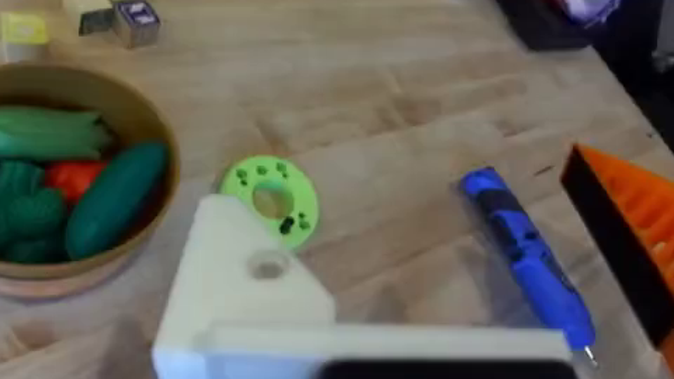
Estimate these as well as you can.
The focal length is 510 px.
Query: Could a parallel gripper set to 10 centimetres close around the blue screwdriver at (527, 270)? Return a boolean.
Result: True
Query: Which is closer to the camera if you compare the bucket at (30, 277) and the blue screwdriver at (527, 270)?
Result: bucket
